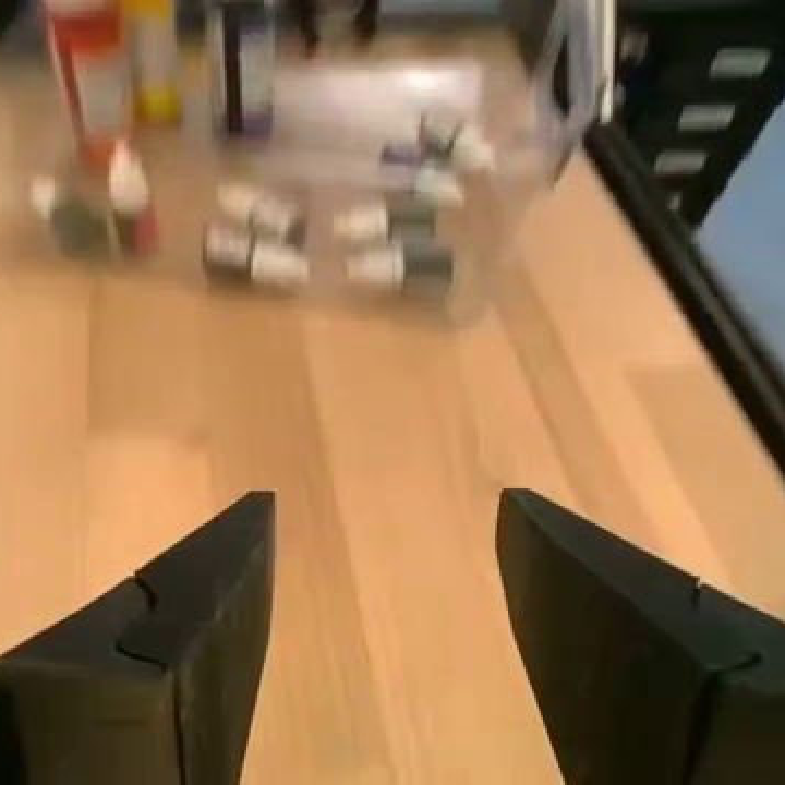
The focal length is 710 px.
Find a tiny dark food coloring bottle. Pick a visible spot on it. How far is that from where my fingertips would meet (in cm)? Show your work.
Where the fingertips would meet: pixel (371, 523), depth ≈ 11.0 cm
Tiny dark food coloring bottle: pixel (243, 258), depth ≈ 33.0 cm
Ahead = object depth − fingertip depth = 33.0 − 11.0 = 22.0 cm
Right of the fingertips ≈ -3.9 cm
Down from the fingertips ≈ -8.5 cm
Straight-line distance = √(ahead² + right² + down²) = √(22.0² + (-3.9)² + (-8.5)²) = 23.9 cm
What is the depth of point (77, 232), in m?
0.35
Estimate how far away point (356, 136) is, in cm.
41.7
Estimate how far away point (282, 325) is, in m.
0.33
